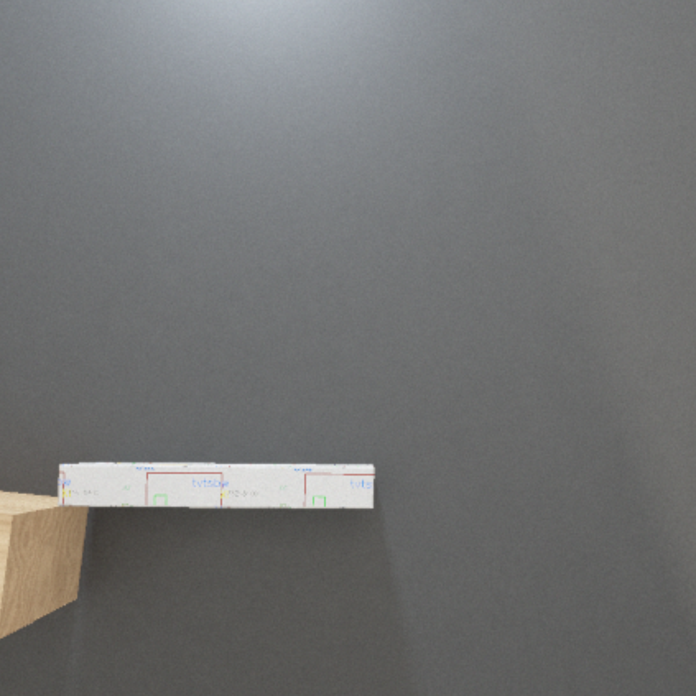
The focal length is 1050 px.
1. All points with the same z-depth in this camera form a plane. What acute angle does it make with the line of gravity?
84 deg
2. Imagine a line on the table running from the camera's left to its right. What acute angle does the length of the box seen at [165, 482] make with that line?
1 deg
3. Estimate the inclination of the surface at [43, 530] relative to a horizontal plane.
90 deg
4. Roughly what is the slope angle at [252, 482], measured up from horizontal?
0 deg
